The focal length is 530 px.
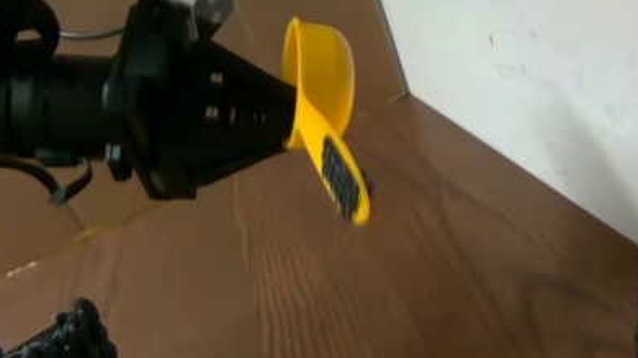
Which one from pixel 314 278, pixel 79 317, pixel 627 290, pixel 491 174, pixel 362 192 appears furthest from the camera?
pixel 491 174

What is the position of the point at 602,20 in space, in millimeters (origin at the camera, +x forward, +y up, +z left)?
(374, 118, -211)

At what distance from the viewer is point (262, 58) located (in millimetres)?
857

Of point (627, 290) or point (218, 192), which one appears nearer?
point (627, 290)

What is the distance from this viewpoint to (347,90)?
242 millimetres

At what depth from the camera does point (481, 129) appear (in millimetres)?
696

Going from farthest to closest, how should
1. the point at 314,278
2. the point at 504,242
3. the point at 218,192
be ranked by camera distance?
the point at 218,192
the point at 314,278
the point at 504,242

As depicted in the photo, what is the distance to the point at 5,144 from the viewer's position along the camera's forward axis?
0.870ft

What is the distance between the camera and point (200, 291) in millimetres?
659

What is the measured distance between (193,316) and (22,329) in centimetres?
28.4

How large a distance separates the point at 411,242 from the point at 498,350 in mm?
178

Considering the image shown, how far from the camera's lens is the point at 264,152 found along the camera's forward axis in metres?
0.28

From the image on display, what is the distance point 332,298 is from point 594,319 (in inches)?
9.86

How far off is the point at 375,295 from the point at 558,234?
0.627ft

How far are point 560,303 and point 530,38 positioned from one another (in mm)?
241

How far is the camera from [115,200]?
0.90 metres

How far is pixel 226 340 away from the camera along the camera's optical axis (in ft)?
1.86

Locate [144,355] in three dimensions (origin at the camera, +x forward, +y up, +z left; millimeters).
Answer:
(598, -190, 187)

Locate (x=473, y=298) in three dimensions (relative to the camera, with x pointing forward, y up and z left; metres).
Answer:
(0.487, -0.109, -0.143)

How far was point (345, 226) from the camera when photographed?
66.1 centimetres

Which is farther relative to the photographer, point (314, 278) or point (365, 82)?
point (365, 82)

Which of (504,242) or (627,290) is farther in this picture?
(504,242)

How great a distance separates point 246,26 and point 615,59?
0.58 m
